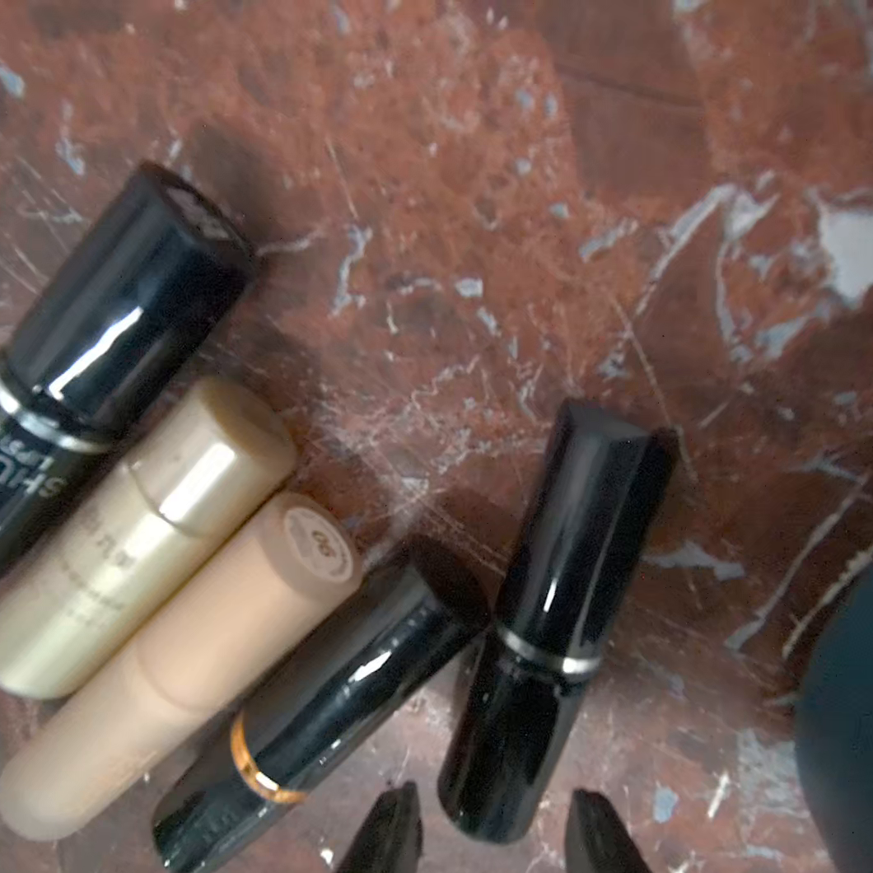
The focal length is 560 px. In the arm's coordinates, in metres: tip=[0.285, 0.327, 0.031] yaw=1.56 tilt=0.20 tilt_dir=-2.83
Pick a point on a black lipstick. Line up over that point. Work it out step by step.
Black lipstick: pixel (157, 269)
Where the gripper would land: (492, 798)
Offset right in the picture: about -0.048 m
Offset up in the picture: about 0.081 m
Picture right, in the arm's axes = (cos(yaw), sin(yaw)) = (cos(1.56), sin(1.56)) = (0.011, 1.000)
Picture up, in the arm's axes = (-sin(yaw), cos(yaw)) = (-1.000, 0.011)
Move = offset right * picture right + offset up * picture up = -0.048 * (0.011, 1.000) + 0.081 * (-1.000, 0.011) = (-0.082, -0.047) m
Target = tip + move = (0.285, 0.327) + (-0.082, -0.047) = (0.203, 0.280) m
Distance to move = sqrt((-0.082)^2 + (-0.047)^2) = 0.095 m
Lined up before the move (within 0.02 m)? 0.095 >= 0.02, so no
